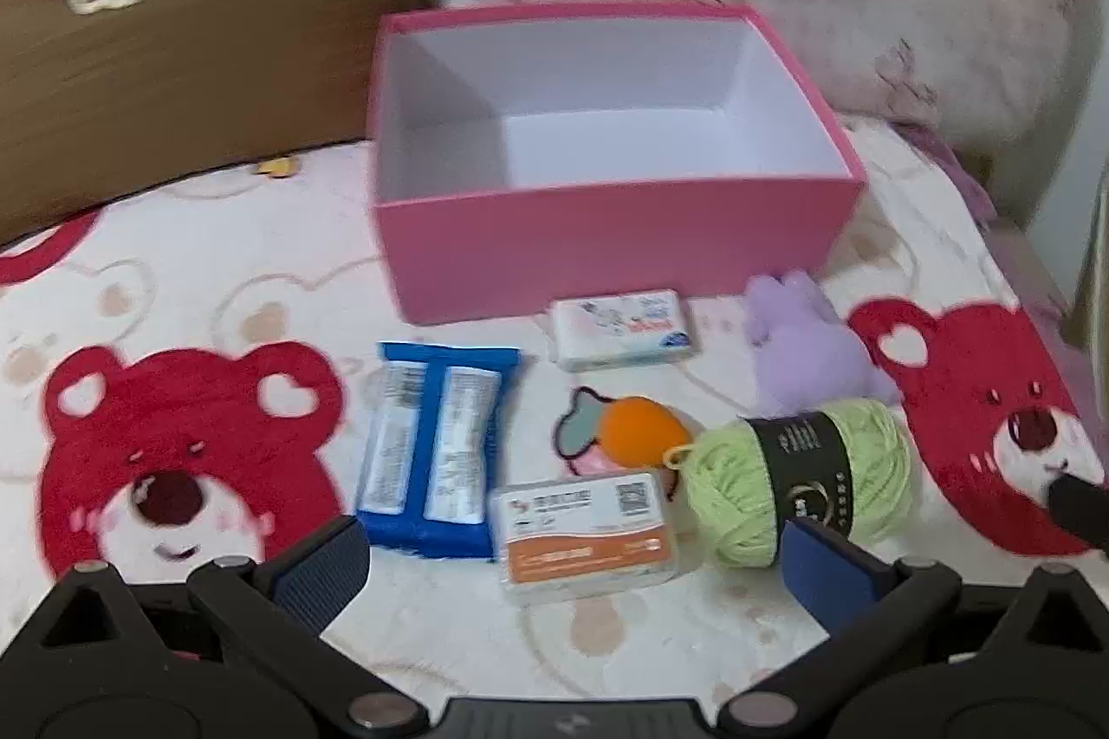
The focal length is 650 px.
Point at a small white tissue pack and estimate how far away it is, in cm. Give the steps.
Position in the image: (621, 327)
Endpoints: (550, 337), (688, 324)
Apparent span = sqrt((688 - 550)**2 + (337 - 324)**2) = 139 px
Actual span ~ 8.5 cm
Depth = focal length * actual span / apparent span = 650 * 8.5 / 139 = 39.7 cm
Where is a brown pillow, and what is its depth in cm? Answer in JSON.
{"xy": [113, 37], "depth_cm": 32.0}
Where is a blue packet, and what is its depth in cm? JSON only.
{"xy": [433, 444], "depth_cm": 35.3}
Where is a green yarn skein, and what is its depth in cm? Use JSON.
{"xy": [806, 479], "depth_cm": 29.5}
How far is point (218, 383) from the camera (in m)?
0.38
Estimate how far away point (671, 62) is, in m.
0.47
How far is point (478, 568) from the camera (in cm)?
33.5
